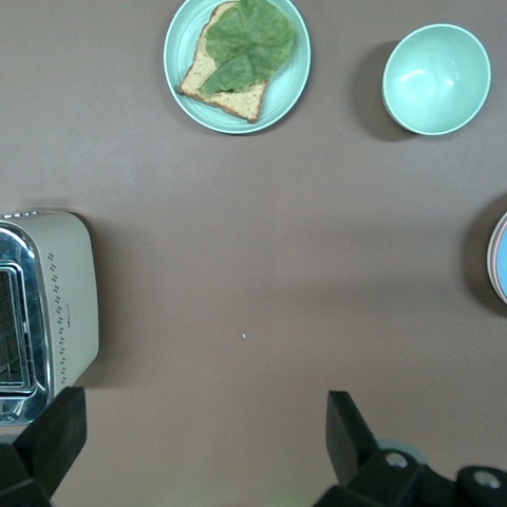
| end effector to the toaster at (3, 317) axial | 33 centimetres |
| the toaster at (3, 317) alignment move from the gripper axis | left: 27 centimetres, down: 4 centimetres |
